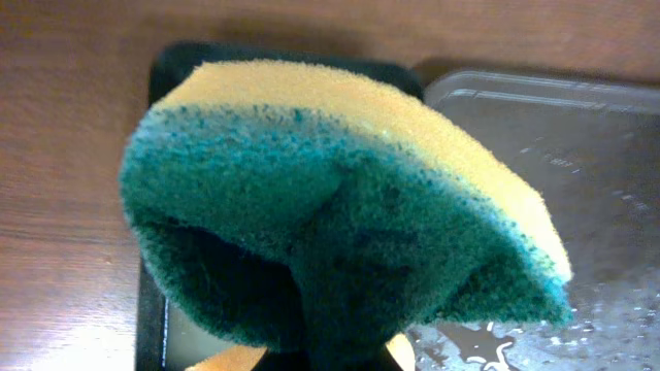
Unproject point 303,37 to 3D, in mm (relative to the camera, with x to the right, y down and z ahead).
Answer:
(-22, -119, 267)

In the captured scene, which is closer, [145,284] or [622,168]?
[145,284]

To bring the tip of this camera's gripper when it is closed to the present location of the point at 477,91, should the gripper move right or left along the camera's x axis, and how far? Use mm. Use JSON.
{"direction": "right", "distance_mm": 121}

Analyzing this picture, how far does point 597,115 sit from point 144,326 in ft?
1.317

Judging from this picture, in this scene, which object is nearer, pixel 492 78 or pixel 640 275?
pixel 492 78

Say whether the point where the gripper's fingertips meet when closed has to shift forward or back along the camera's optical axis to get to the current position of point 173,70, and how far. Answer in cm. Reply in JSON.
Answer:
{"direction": "forward", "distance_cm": 13.3}

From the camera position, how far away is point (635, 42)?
0.279 m

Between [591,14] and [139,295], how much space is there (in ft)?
1.392

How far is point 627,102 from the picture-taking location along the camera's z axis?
27.8 centimetres

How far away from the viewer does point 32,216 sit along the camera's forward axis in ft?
0.875

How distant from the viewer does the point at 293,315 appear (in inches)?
3.20

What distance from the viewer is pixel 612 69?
0.279 m

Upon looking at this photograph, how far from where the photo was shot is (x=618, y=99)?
0.908 feet

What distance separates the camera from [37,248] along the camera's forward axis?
0.268 metres

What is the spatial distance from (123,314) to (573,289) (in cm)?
38.3

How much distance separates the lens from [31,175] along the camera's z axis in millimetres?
265

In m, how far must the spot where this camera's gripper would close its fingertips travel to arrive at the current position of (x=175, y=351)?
0.241

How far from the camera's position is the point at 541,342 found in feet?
0.950

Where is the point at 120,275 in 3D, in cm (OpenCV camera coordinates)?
(-17.3, 7.4, 27.2)

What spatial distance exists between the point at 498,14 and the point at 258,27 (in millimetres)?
197

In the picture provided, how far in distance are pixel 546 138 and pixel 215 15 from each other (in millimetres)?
289

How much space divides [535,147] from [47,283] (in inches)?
16.45

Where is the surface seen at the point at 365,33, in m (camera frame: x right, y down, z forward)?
(0.028, -0.123, 0.269)

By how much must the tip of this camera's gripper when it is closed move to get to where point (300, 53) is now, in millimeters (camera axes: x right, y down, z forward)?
(-23, -139, 170)

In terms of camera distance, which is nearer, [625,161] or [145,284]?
[145,284]
